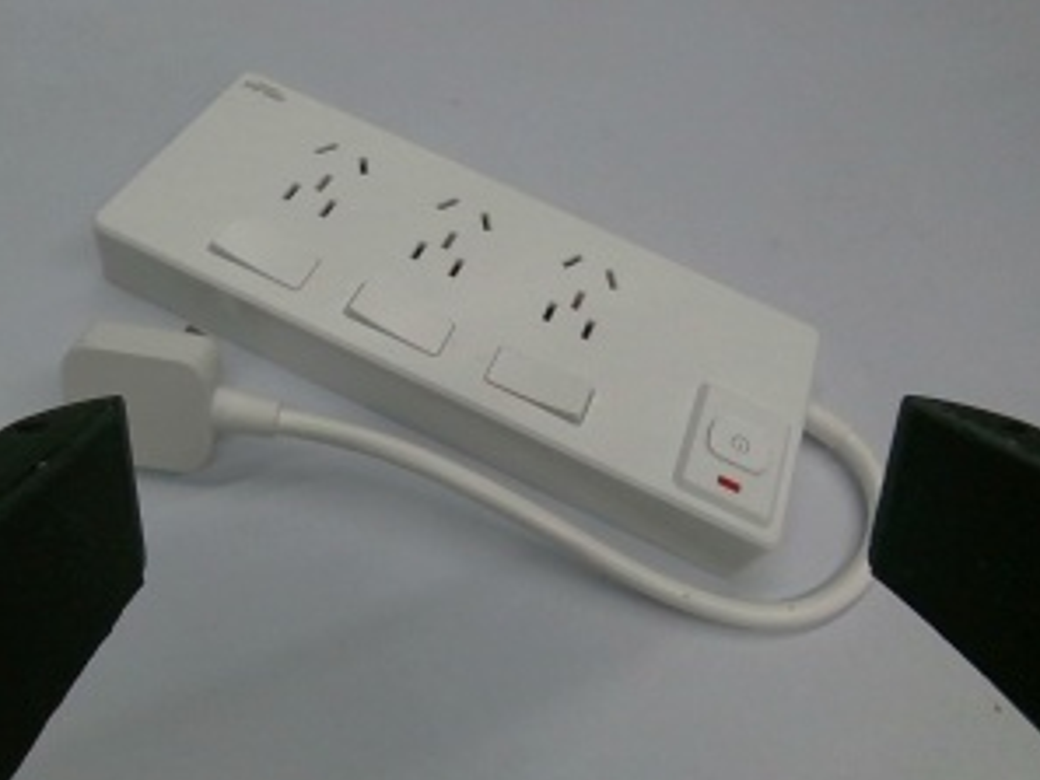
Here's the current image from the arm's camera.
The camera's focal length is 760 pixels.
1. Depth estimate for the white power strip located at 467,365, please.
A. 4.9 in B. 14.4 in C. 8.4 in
C.
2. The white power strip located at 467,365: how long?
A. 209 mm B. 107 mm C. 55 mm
A.
